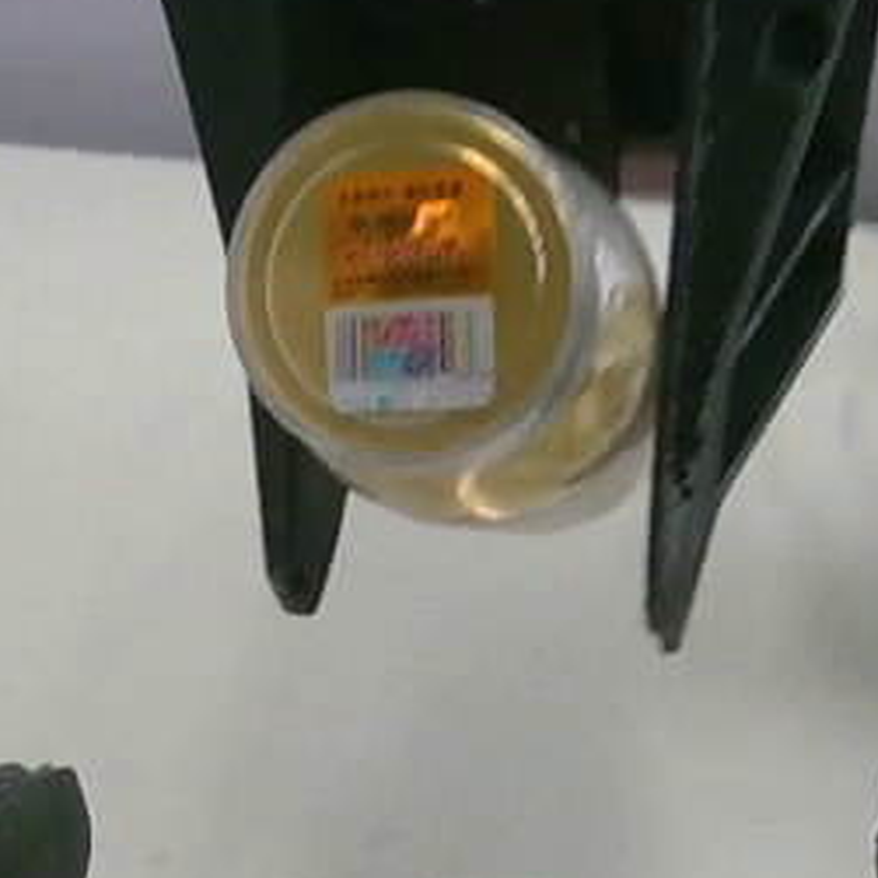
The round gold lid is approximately 38 mm in width.
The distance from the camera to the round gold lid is 145 mm.
